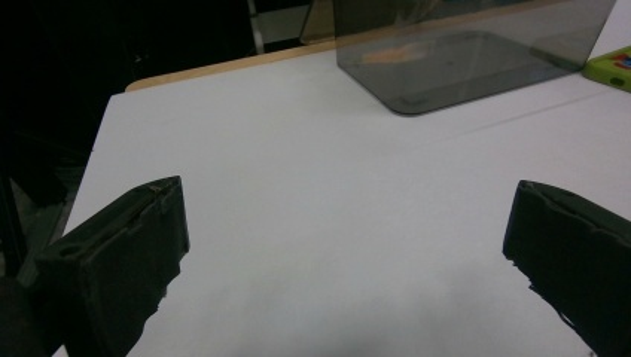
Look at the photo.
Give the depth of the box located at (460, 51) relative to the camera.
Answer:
10.5 inches
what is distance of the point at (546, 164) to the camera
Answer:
9.0 inches
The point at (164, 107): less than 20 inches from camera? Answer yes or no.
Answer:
yes
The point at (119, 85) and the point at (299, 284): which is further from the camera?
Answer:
the point at (119, 85)
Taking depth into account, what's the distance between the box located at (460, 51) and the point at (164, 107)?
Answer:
11.9 inches
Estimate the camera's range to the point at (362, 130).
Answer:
11.2 inches
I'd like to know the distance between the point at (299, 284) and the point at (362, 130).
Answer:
6.2 inches
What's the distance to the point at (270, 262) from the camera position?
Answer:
7.4 inches
